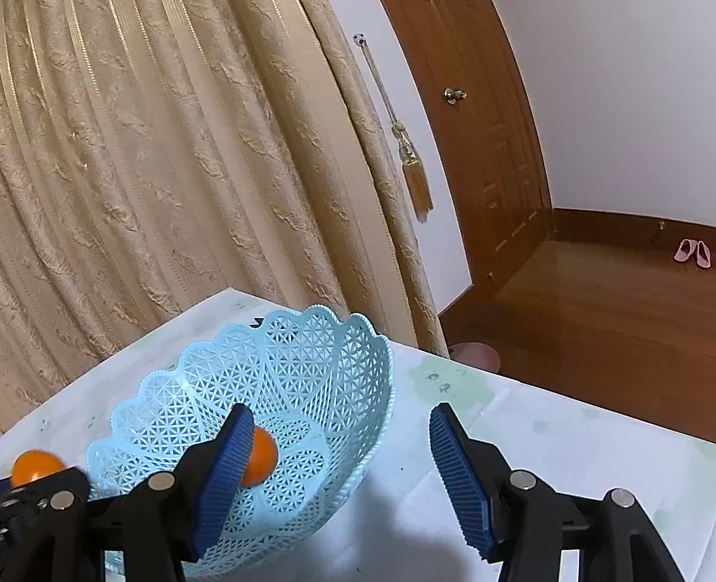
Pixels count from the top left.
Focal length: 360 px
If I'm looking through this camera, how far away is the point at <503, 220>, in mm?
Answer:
1684
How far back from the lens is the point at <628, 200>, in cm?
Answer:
165.4
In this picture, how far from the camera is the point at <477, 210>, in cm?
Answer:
153.0
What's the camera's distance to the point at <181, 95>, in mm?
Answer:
620
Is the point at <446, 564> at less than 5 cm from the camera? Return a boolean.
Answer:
False
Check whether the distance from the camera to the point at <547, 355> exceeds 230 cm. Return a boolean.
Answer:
False
